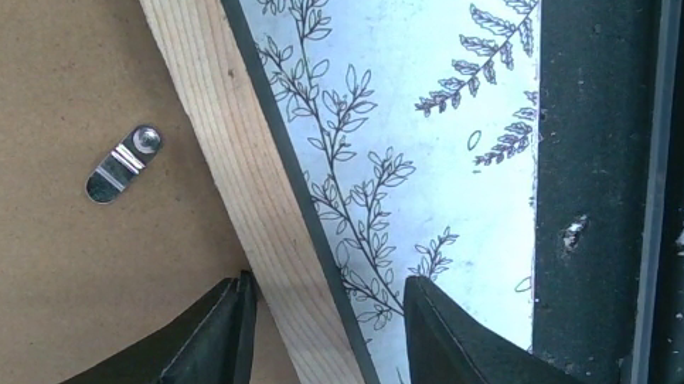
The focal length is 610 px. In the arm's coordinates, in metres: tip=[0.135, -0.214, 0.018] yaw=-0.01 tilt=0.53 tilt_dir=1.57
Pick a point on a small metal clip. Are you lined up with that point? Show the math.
Small metal clip: at (128, 157)
Where the gripper would land: (328, 283)
Gap right in the picture ≈ -0.044 m
Gap up in the picture ≈ 0.033 m
Picture right, in the arm's axes = (cos(yaw), sin(yaw)) = (cos(-0.01), sin(-0.01)) = (1.000, -0.010)
Picture up, in the arm's axes = (-sin(yaw), cos(yaw)) = (0.010, 1.000)
Move = gap right × picture right + gap up × picture up = -0.044 × (1.000, -0.010) + 0.033 × (0.010, 1.000) = (-0.044, 0.033) m
New position = tip + move = (0.135, -0.214) + (-0.044, 0.033) = (0.091, -0.181) m
Distance to move = √((-0.044)² + 0.033²) = 0.055 m
Lined up (within 0.02 m)? 0.055 ≥ 0.02, so no
